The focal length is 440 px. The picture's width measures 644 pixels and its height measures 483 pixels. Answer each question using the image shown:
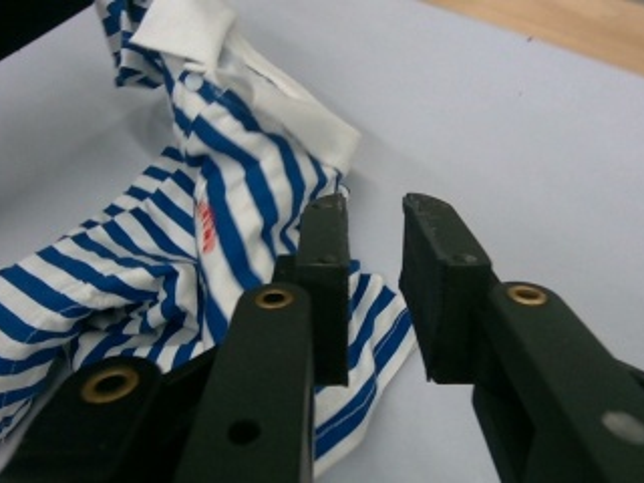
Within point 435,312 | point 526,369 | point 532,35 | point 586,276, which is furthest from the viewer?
point 532,35

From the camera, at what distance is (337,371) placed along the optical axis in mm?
83

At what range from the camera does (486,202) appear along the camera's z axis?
0.790 feet

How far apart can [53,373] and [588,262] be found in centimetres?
28.3

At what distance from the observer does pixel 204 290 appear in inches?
8.28

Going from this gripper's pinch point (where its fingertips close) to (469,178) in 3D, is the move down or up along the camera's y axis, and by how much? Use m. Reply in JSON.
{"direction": "up", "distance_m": 0.044}

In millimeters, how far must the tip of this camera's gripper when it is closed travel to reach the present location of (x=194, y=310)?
133

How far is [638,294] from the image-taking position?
0.20 metres

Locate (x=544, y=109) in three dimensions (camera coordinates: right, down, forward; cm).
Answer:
(13.9, -8.3, 26.6)

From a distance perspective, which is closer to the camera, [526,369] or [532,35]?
[526,369]

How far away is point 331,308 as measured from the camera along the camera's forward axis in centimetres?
8.0

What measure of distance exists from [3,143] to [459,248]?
41.6 centimetres

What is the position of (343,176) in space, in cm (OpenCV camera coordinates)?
(1.2, -3.6, 24.4)

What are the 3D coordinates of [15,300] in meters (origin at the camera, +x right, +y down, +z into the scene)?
(-0.142, 0.028, 0.209)

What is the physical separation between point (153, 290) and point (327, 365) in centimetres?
15.4

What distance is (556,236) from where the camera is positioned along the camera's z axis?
0.724 feet

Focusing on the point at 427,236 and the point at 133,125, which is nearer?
the point at 427,236

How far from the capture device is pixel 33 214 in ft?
1.04

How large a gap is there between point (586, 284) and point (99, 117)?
36.6cm

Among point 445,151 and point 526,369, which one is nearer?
point 526,369

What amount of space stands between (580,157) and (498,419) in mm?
222

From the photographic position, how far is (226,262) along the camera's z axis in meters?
0.20

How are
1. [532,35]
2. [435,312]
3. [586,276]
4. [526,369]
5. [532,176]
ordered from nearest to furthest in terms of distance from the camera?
[526,369] → [435,312] → [586,276] → [532,176] → [532,35]

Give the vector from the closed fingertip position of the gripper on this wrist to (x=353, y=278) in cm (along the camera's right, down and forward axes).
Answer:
(0.2, 1.2, 10.9)

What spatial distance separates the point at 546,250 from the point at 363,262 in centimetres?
9.4

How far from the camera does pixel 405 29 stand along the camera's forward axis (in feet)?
1.11

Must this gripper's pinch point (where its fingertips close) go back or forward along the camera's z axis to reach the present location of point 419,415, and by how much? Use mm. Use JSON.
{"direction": "forward", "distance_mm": 79}
